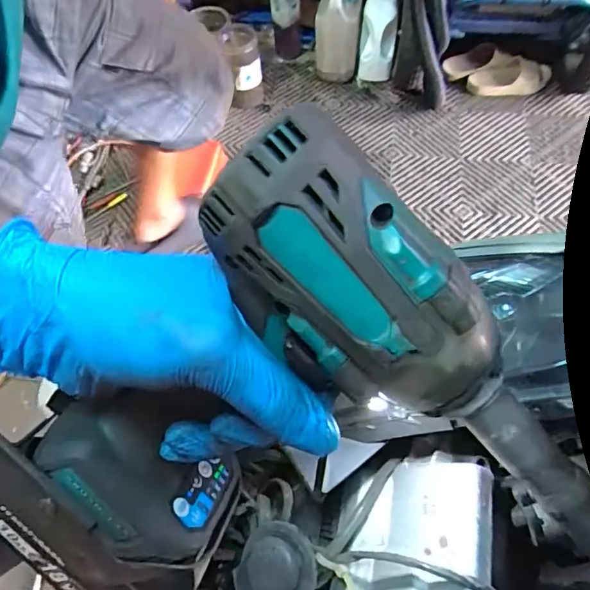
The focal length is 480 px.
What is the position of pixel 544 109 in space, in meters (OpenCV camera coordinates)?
(0.769, -0.571, 1.482)

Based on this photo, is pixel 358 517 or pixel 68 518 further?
pixel 358 517

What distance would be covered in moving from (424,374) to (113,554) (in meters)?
0.16

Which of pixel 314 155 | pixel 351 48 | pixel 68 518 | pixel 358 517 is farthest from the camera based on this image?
pixel 351 48

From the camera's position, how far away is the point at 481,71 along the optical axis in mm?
1541

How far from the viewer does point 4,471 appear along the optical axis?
20.6 centimetres

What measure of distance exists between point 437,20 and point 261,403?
1411mm

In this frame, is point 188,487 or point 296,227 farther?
point 188,487

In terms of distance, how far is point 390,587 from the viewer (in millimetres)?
242

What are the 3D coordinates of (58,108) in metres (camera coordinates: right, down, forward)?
(-0.312, -0.247, 0.633)

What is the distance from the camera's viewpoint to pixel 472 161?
142.8 cm

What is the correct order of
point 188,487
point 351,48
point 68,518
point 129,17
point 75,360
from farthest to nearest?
1. point 351,48
2. point 129,17
3. point 188,487
4. point 68,518
5. point 75,360

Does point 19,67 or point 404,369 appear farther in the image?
point 19,67

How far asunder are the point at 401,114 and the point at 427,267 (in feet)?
5.00

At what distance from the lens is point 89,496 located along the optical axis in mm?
206

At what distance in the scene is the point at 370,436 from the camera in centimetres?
24.4

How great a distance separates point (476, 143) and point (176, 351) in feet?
4.93

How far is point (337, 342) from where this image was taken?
6.37 inches

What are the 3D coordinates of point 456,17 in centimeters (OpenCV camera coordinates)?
(44.9, -77.2, 133.6)

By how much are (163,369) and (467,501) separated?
0.17 m

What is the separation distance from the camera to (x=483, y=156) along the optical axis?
1.43m

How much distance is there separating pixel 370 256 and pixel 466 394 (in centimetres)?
6.2

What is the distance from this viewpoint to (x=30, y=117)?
611mm
